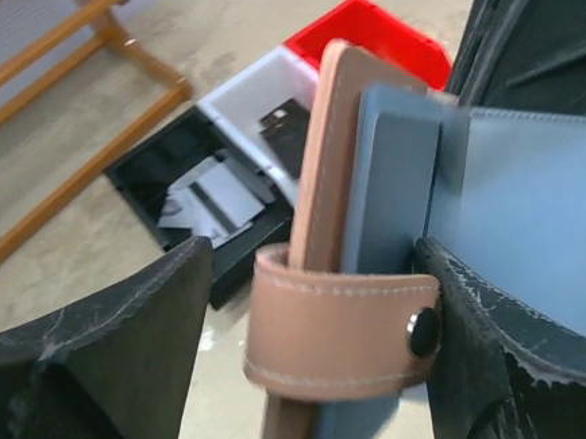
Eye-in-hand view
* **jaw tip to the leather located at (x=307, y=355) distance:** 53 mm
